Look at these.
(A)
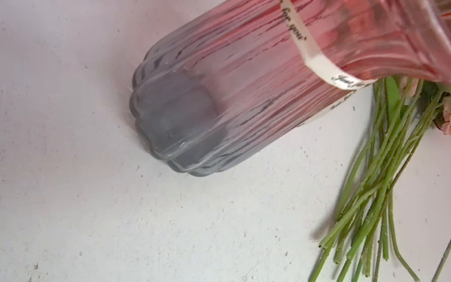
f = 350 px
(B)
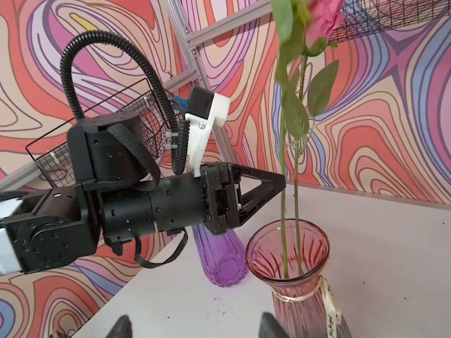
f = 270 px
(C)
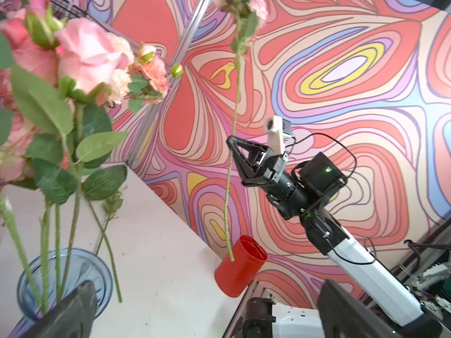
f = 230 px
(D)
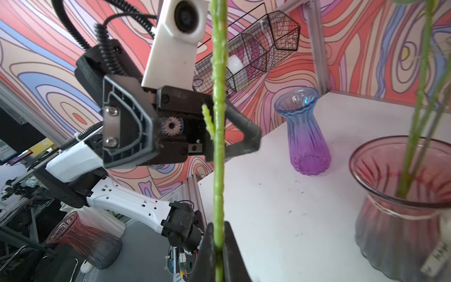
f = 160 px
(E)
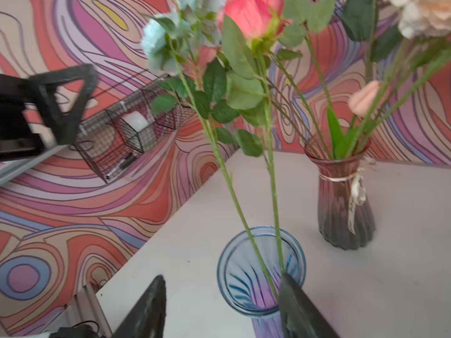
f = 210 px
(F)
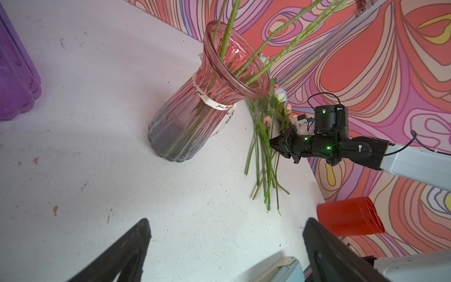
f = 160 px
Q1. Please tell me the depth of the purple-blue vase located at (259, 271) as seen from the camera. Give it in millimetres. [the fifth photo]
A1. Roughly 282 millimeters from the viewpoint.

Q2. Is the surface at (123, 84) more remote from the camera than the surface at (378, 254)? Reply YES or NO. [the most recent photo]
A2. NO

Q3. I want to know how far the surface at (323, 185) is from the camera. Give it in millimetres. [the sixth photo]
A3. It's 711 millimeters away.

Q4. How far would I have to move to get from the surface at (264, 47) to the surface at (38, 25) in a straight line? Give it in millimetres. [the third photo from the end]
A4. About 708 millimeters.

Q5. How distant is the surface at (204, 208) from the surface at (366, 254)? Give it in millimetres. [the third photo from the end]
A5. Just about 437 millimeters.

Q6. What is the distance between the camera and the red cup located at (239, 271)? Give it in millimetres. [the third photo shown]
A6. It's about 702 millimeters away.

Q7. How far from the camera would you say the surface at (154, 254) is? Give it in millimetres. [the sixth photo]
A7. That's 232 millimeters.

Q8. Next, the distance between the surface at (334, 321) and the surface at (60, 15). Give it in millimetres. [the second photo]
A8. ~781 millimeters

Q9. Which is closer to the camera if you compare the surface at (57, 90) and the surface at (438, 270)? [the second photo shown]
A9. The surface at (438, 270).

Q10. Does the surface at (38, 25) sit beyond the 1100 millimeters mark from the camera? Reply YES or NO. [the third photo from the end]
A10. NO

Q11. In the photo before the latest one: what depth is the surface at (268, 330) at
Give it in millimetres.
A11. Looks like 261 millimeters.

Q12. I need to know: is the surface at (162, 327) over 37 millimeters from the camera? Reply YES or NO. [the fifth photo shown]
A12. YES

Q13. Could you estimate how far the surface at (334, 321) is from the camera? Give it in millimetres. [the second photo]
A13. Roughly 323 millimeters.

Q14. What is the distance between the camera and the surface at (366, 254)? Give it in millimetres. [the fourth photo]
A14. 267 millimeters.

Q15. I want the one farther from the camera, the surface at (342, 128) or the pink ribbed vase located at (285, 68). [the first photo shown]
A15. That's the surface at (342, 128).

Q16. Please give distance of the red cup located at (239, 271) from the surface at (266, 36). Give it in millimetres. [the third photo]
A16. They're about 737 millimeters apart.

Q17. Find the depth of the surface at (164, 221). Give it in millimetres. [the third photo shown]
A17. It's roughly 827 millimeters from the lens.

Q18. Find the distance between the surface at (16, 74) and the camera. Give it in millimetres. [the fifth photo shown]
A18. Roughly 476 millimeters.

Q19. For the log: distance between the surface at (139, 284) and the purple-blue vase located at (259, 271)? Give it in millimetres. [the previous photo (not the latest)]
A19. The distance is about 431 millimeters.

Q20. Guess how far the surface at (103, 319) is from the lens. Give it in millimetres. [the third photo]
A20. Depth: 453 millimeters.

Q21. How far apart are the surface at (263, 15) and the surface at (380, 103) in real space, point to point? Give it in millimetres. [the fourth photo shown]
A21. They're about 489 millimeters apart.

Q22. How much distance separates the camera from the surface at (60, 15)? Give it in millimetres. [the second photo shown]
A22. Approximately 597 millimeters.

